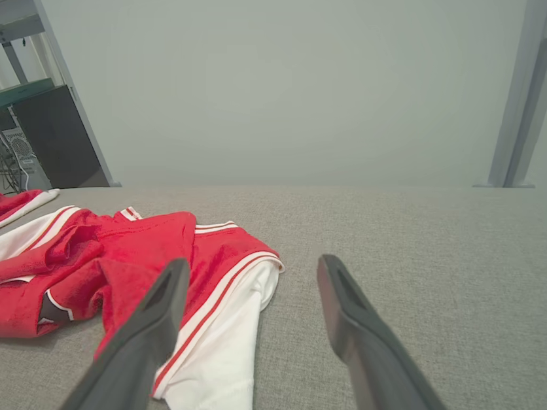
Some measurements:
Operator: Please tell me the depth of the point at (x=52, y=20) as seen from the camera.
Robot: about 29.7 in
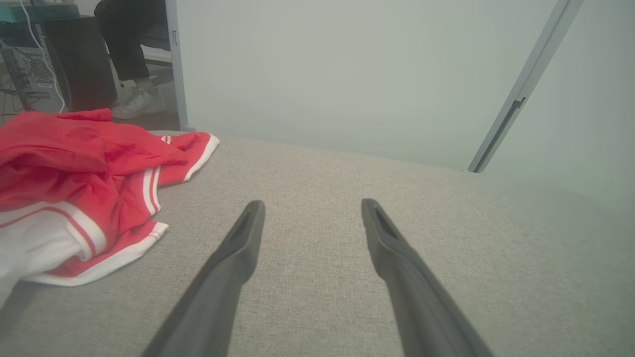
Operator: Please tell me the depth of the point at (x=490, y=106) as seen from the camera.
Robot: about 28.9 in
